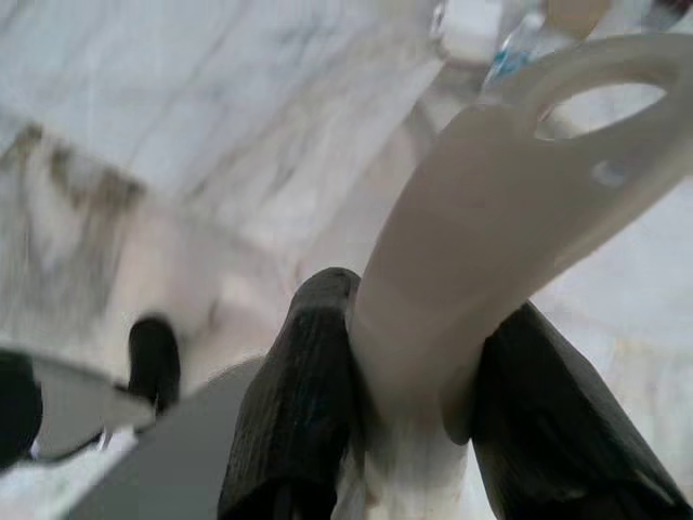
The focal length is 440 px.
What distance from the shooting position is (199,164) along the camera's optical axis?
684mm

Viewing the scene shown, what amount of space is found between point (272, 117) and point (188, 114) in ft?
0.441

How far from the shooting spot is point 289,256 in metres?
0.663

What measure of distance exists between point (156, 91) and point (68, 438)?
0.530m

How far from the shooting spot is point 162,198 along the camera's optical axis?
0.680 meters

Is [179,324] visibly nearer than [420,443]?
No

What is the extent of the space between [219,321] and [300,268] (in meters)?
0.145

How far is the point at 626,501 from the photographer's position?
6.8 cm

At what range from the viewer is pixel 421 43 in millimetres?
680

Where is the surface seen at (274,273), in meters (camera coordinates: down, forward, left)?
(0.027, 0.661, 0.108)

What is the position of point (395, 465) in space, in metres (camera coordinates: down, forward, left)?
(0.034, 0.071, -0.008)

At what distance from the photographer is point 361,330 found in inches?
2.62

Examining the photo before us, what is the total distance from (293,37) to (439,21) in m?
0.229

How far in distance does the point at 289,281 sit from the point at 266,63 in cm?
34.9

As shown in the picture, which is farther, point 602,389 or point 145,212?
point 145,212

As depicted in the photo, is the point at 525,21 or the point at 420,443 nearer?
the point at 420,443

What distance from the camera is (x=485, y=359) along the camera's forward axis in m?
0.065

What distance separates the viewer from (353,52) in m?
0.689

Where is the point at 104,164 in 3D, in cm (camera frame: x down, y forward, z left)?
(-14.5, 69.1, 38.3)

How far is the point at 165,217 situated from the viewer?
67.6 cm

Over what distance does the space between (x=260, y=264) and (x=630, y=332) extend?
560mm
